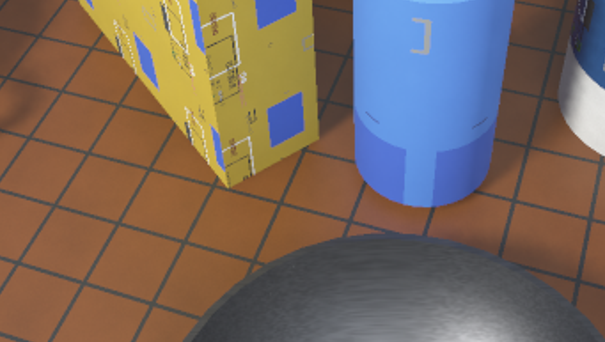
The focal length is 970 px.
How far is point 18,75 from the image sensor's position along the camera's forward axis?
1.708 feet

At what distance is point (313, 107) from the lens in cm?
46.1

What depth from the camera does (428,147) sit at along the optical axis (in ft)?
1.36

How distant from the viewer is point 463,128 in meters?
0.41

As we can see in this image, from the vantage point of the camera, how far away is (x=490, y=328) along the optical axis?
0.39 meters

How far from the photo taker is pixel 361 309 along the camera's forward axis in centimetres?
39.9
